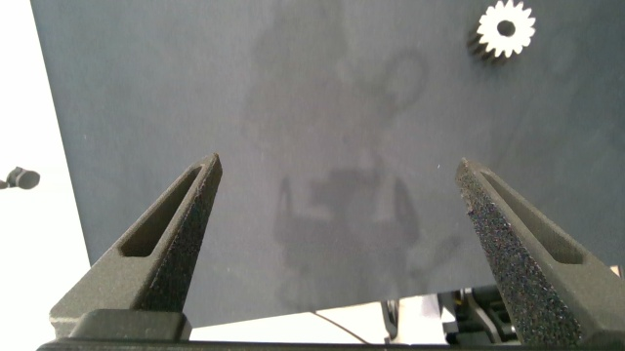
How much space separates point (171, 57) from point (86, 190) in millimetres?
162

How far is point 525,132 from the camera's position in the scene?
0.276m

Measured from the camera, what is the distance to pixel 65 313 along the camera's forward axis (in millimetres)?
63

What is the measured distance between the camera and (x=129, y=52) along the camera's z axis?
309mm

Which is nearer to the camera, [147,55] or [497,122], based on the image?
[497,122]

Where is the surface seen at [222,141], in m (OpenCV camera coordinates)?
(-0.087, -0.032, 0.305)

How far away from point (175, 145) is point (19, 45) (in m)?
0.194

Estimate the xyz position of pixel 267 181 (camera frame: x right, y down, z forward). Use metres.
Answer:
(-0.043, 0.006, 0.303)

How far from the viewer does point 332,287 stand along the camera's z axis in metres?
0.302

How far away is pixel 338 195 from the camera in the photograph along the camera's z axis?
29.7 centimetres

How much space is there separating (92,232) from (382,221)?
293 mm

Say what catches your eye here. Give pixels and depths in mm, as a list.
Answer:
- dark mat (312, 116): 295 mm
- small silver blunt-toothed metal gear (506, 28): 258 mm

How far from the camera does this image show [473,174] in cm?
11.2

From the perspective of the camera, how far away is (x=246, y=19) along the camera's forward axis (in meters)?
0.296

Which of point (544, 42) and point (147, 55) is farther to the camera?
point (147, 55)

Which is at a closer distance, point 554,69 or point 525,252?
point 525,252

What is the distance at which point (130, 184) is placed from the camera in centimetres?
31.6

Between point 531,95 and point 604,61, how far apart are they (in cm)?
6.3
